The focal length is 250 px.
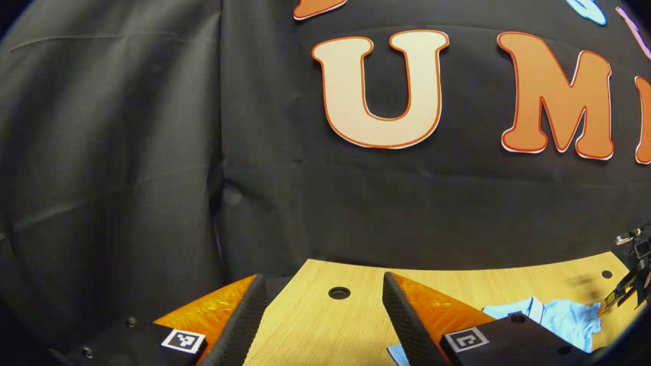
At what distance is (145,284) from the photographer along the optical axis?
449mm

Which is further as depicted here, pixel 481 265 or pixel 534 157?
pixel 481 265

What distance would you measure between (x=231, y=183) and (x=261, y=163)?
11.2cm

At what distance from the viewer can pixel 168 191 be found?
0.509 metres

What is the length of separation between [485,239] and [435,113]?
0.389 m

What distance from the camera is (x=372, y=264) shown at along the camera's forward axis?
67.4cm

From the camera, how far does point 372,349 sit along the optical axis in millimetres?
363

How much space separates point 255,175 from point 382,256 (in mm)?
443

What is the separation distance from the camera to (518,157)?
41.2cm

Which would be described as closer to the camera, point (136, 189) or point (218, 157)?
point (136, 189)

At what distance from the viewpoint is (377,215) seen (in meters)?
0.622

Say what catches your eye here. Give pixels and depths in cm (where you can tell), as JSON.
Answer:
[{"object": "black cloth wall", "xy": [142, 147], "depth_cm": 44.5}, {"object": "shirt", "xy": [561, 315]}]

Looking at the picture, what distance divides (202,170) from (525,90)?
800 millimetres

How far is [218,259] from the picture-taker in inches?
24.89

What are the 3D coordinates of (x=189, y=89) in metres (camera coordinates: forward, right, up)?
(0.520, -0.354, 0.273)

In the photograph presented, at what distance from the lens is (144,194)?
458 mm

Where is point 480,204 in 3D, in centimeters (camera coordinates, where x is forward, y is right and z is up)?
(50.0, 37.1, -6.1)
